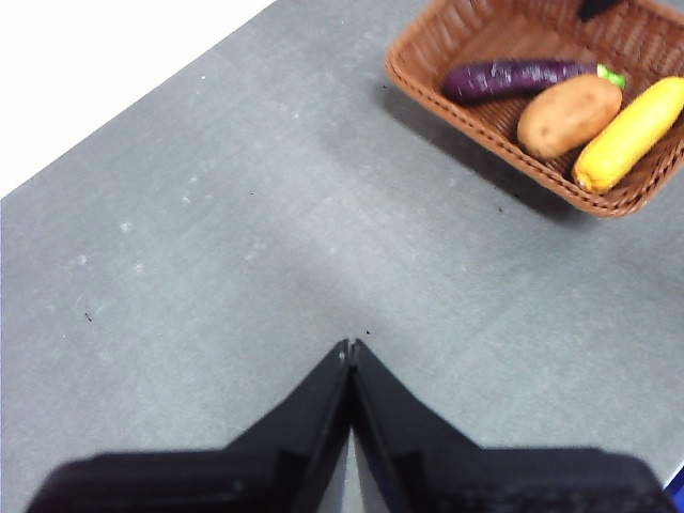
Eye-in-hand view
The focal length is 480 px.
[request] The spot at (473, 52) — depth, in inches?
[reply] Roughly 24.2 inches from the viewpoint.
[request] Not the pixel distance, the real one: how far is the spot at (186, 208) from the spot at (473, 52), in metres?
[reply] Just about 0.414 metres.
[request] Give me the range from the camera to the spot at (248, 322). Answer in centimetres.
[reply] Depth: 51.8 centimetres.
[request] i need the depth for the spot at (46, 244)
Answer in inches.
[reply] Maybe 25.1 inches.
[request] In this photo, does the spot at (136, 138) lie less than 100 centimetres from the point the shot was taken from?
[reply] Yes
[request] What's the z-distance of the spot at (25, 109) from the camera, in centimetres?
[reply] Estimated at 64.8 centimetres.
